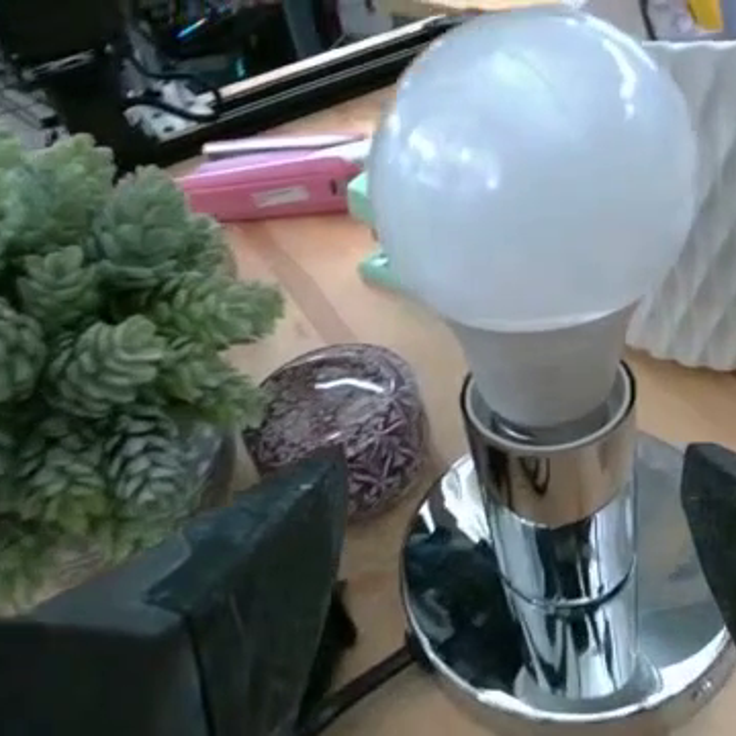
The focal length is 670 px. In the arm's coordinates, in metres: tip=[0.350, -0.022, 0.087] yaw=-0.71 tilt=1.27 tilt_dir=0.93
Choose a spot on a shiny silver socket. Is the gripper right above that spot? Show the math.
Shiny silver socket: pixel (548, 481)
Going straight down, the gripper lands at: (574, 685)
Gap right in the picture ≈ 0.003 m
Gap up in the picture ≈ 0.010 m
Picture right, in the arm's axes = (cos(yaw), sin(yaw)) = (cos(-0.71), sin(-0.71)) = (0.758, -0.652)
Picture up, in the arm's axes = (-sin(yaw), cos(yaw)) = (0.652, 0.758)
Move = gap right * picture right + gap up * picture up = 0.003 * (0.758, -0.652) + 0.010 * (0.652, 0.758) = (0.009, 0.006) m
Target = tip + move = (0.350, -0.022) + (0.009, 0.006) = (0.359, -0.016) m
Distance to move = sqrt(0.009^2 + 0.006^2) = 0.011 m
Lined up (within 0.02 m)? 0.011 < 0.02, so yes
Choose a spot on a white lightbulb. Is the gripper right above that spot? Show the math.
White lightbulb: pixel (536, 174)
Going straight down, the gripper lands at: (574, 685)
Gap right in the picture ≈ 0.009 m (measured in the arm's xy plane; from this camera angle, the point appears left of the landing spot)
Gap up in the picture ≈ 0.012 m
Picture right, in the arm's axes = (cos(yaw), sin(yaw)) = (cos(-0.71), sin(-0.71)) = (0.758, -0.652)
Picture up, in the arm's axes = (-sin(yaw), cos(yaw)) = (0.652, 0.758)
Move = gap right * picture right + gap up * picture up = 0.009 * (0.758, -0.652) + 0.012 * (0.652, 0.758) = (0.015, 0.003) m
Target = tip + move = (0.350, -0.022) + (0.015, 0.003) = (0.365, -0.019) m
Distance to move = sqrt(0.015^2 + 0.003^2) = 0.015 m
Lined up (within 0.02 m)? 0.015 < 0.02, so yes
